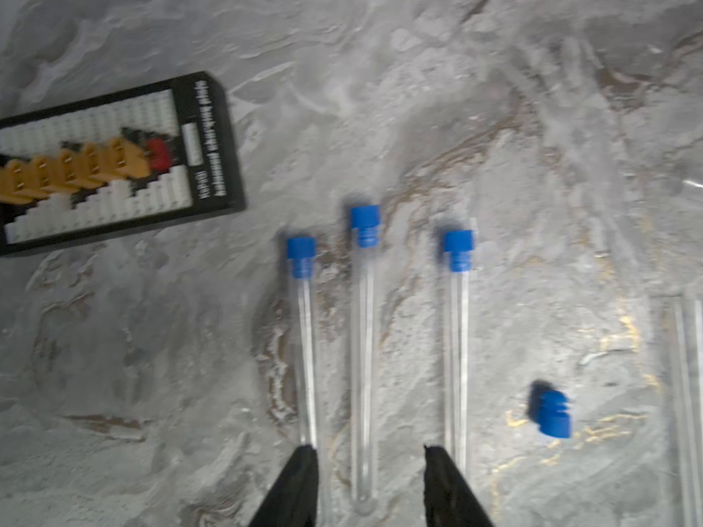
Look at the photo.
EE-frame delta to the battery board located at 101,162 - 14 cm to the left; 6 cm up; 12 cm forward
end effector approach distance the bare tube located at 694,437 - 7 cm
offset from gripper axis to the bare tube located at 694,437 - 18 cm to the right; 7 cm down
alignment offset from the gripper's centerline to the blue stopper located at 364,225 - 1 cm to the left; 3 cm up
